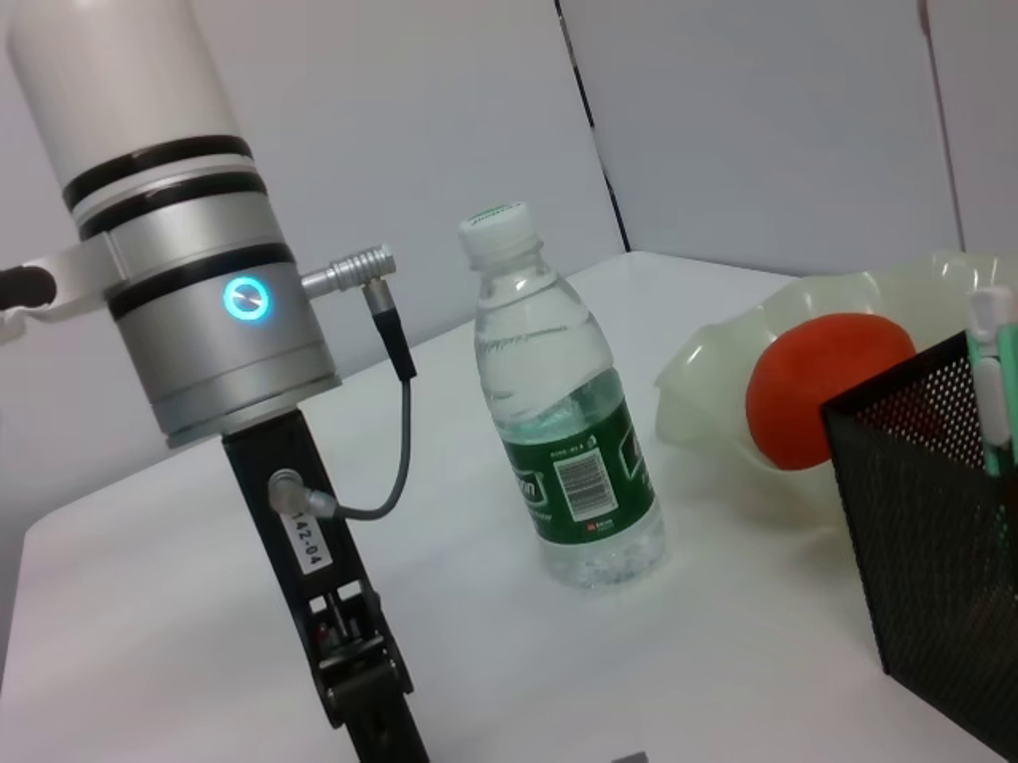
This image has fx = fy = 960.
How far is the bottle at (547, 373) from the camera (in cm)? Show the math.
Physical size ≈ 17.7 cm
Endpoints: (493, 210), (617, 583)
Apparent size = √((617 − 493)² + (583 − 210)²) = 393 px
Distance from the camera = focal length × physical size ÷ apparent size = 960 × 17.7 ÷ 393 = 43.2 cm
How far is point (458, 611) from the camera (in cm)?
47.0
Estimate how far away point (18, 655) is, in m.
0.584
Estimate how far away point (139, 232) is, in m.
0.267
